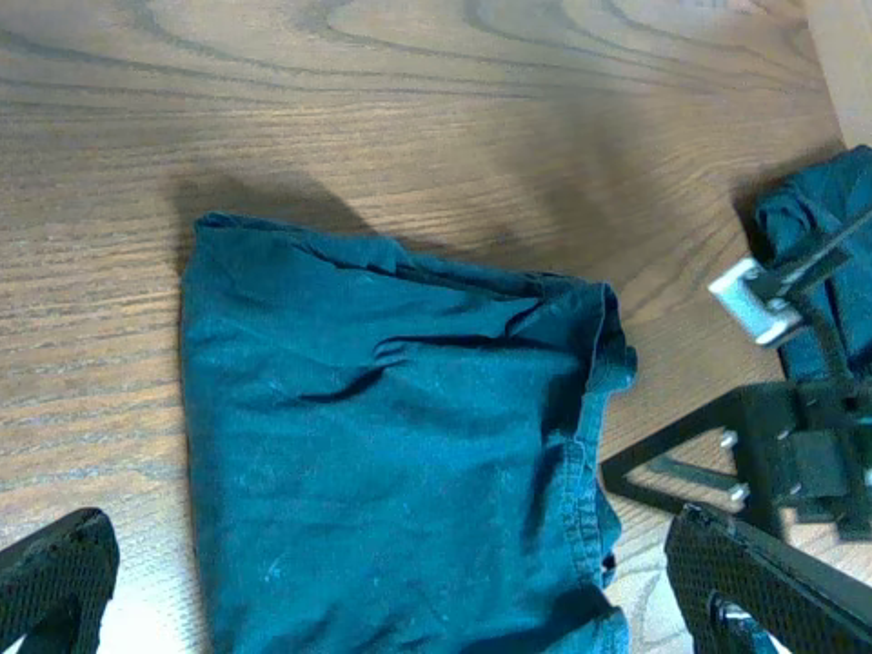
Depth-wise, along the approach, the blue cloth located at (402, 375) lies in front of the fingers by 210 mm.
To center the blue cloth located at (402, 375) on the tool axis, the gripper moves 5 mm to the right and 94 mm down.
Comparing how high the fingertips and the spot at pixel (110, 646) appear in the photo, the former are higher.
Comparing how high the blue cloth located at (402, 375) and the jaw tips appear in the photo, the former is higher.
